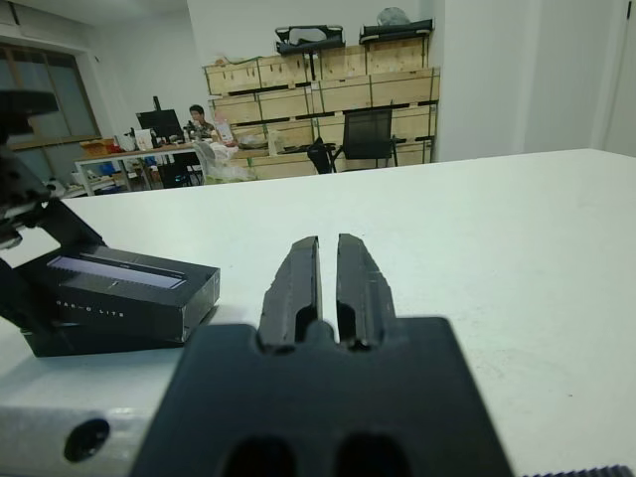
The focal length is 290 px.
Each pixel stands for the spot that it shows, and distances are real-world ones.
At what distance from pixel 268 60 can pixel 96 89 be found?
10.764ft

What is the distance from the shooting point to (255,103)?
2.713 m

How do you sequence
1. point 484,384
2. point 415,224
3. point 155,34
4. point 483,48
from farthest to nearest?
point 155,34 → point 483,48 → point 415,224 → point 484,384

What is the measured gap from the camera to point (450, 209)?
1.227ft

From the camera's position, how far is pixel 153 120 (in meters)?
3.413

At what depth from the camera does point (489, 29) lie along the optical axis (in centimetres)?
205.5

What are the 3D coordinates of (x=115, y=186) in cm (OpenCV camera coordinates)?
(-275.1, -88.8, 379.6)

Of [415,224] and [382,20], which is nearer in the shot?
[415,224]

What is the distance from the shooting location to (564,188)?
40.0cm

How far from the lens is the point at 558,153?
23.99 inches

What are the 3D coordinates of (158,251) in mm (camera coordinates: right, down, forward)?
(-199, -4, 345)

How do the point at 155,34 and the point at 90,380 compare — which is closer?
the point at 90,380

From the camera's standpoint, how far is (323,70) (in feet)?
8.273

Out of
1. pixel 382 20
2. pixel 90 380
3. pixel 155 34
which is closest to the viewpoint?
pixel 90 380

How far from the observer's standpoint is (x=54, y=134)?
3960 mm

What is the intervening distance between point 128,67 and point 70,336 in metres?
5.229

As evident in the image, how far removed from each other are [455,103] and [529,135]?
2.124 feet

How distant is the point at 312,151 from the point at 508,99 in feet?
5.052

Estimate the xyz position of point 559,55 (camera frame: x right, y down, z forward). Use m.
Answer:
(1.669, -1.442, 2.068)

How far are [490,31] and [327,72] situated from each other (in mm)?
1248

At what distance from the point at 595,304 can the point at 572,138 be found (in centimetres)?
291.7

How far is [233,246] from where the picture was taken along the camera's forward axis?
33.5cm

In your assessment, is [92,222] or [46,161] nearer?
[92,222]
